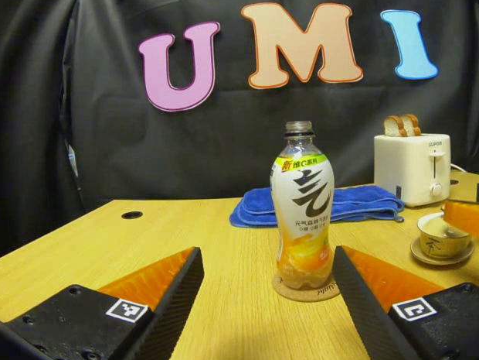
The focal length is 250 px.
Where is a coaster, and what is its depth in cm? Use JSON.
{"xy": [325, 293], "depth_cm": 21.7}
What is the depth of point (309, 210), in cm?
20.6
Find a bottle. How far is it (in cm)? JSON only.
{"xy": [301, 175], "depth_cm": 20.3}
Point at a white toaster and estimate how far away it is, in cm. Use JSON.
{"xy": [411, 157], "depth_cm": 43.2}
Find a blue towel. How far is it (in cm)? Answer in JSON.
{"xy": [363, 202], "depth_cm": 44.6}
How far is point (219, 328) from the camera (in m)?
0.172
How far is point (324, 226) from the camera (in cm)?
21.8
